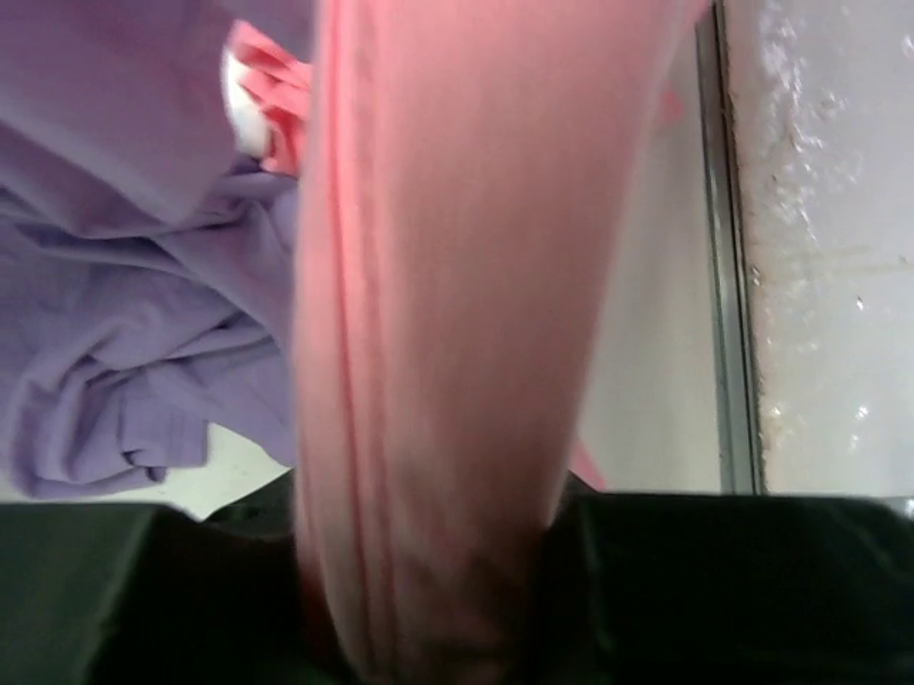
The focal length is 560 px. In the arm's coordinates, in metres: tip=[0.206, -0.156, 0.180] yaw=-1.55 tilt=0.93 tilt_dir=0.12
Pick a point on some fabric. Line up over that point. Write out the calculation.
Fabric: pixel (464, 398)
Spot straight below the gripper: (495, 388)
Offset right in the picture ≈ 0.018 m (as if seen from straight overhead; perspective puts the point's pixel left of the landing spot)
Offset up in the picture ≈ 0.008 m
Picture right, in the arm's axes = (cos(yaw), sin(yaw)) = (cos(-1.55), sin(-1.55)) = (0.021, -1.000)
Picture up, in the arm's axes = (-sin(yaw), cos(yaw)) = (1.000, 0.021)
Move = offset right × picture right + offset up × picture up = 0.018 × (0.021, -1.000) + 0.008 × (1.000, 0.021) = (0.008, -0.018) m
Goal = tip + move = (0.206, -0.156) + (0.008, -0.018) = (0.214, -0.174) m
Length of the move = √(0.008² + (-0.018)²) = 0.01970 m
Lined up before moving (within 0.02 m)? 0.01970 < 0.02, so yes
